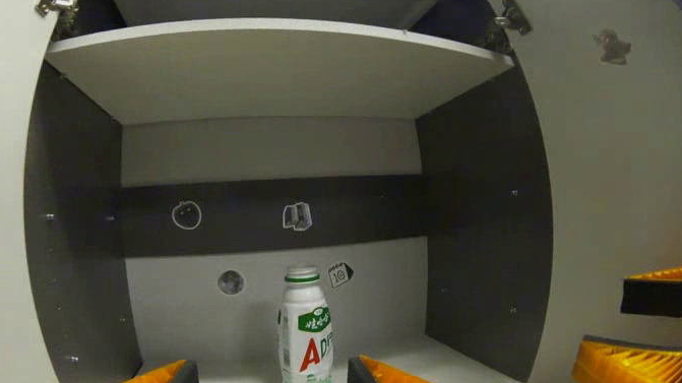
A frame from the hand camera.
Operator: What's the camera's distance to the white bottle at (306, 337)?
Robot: 32.5 cm
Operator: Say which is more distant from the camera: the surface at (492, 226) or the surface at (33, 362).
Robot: the surface at (492, 226)
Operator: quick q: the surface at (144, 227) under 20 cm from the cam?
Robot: no
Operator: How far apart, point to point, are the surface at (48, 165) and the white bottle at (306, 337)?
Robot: 33.9 cm
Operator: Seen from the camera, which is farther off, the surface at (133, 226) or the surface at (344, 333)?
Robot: the surface at (344, 333)
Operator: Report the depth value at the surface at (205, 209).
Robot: 44.8 cm
